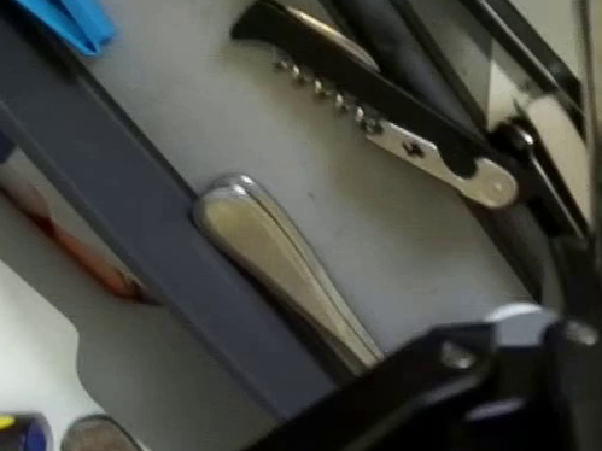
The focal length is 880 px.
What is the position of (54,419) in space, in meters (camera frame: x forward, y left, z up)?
(0.400, 0.103, -0.083)

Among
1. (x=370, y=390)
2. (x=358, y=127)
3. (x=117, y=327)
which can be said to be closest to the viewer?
(x=370, y=390)

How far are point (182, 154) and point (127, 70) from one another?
0.120 feet

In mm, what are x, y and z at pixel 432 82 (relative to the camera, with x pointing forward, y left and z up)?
(325, -49, 53)

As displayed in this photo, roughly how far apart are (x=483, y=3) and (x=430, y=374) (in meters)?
0.224

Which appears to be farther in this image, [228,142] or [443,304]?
[443,304]

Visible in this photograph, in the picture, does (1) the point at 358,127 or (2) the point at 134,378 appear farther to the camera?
(2) the point at 134,378

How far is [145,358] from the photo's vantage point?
1.231ft

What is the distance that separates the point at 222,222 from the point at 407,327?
91 millimetres

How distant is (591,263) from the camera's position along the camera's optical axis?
0.496 feet

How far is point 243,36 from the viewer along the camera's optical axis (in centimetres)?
32.0

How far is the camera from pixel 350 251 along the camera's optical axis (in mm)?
360

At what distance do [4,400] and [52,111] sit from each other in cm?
14.4

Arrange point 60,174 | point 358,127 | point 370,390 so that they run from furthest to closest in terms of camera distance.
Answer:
point 358,127 → point 60,174 → point 370,390

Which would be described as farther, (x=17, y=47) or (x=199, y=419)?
(x=199, y=419)

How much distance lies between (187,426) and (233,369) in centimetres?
6.2

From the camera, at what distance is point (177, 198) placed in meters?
0.350

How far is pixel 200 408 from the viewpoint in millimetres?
384

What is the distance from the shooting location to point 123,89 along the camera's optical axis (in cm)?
33.5

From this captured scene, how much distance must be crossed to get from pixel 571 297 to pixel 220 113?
0.719 feet

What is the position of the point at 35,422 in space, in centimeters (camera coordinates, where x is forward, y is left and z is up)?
(39.3, 10.9, -8.2)

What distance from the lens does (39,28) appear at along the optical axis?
324 mm

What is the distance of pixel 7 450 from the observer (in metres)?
0.381
